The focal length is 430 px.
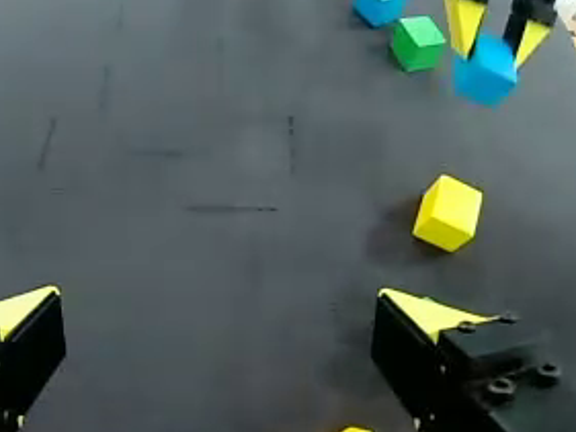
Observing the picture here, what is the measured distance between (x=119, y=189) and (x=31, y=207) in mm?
59

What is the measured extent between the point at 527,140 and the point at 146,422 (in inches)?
13.04

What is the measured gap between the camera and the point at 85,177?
0.249 m

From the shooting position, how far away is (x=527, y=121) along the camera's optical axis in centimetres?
31.9

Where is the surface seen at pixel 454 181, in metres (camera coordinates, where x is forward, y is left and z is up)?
(0.248, -0.101, 0.018)

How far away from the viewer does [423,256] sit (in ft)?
0.856

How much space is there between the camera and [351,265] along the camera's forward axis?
25.3cm

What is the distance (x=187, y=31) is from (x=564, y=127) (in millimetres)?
337

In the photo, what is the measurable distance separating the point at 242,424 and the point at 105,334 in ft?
0.290

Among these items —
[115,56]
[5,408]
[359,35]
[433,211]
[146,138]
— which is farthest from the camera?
[359,35]

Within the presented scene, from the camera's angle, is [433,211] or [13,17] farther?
[13,17]

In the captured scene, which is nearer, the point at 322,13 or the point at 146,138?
the point at 146,138

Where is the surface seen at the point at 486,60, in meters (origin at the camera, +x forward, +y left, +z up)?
(0.224, -0.121, 0.085)

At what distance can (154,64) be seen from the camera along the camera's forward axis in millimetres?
290

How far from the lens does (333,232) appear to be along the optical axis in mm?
259

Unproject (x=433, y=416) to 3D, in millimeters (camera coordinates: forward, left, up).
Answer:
(78, -30, -41)

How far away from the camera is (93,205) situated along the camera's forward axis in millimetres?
243

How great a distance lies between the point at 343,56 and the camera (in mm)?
316

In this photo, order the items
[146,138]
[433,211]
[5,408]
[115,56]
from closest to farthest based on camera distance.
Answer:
1. [5,408]
2. [433,211]
3. [146,138]
4. [115,56]

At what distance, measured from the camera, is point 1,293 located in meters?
0.212

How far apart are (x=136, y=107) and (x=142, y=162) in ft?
0.147

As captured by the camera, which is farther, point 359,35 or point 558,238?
point 359,35

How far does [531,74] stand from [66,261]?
406mm
